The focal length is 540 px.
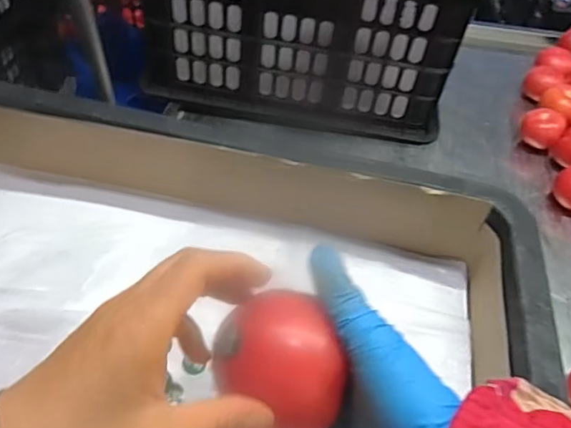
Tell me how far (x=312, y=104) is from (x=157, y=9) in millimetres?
264

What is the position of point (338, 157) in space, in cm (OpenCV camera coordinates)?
(8.9, -9.6, 86.7)

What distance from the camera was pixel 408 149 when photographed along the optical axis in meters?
0.829

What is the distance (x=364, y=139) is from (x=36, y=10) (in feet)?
3.056

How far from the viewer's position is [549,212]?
0.740 meters

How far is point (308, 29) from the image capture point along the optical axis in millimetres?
725

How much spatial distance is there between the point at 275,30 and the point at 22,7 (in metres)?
0.829

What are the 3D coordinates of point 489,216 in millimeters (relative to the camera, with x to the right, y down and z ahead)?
(159, 0, 411)

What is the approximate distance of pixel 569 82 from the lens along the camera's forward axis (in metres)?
0.868

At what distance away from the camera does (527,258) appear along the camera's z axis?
14.75 inches

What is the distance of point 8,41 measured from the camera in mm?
1254

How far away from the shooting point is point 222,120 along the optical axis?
0.849 m

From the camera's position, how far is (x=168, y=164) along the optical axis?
0.524m

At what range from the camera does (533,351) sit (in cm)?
33.1

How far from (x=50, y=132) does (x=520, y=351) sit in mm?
424

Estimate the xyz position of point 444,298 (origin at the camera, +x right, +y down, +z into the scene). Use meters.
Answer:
(0.132, 0.067, 0.443)
